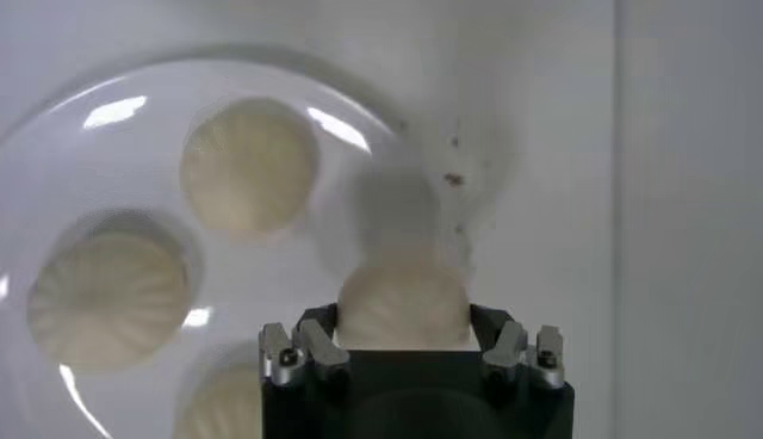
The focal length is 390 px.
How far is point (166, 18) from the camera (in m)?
0.274
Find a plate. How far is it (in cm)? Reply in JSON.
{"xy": [91, 158], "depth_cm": 25.3}
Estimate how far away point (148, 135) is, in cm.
26.1
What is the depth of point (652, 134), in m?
0.322
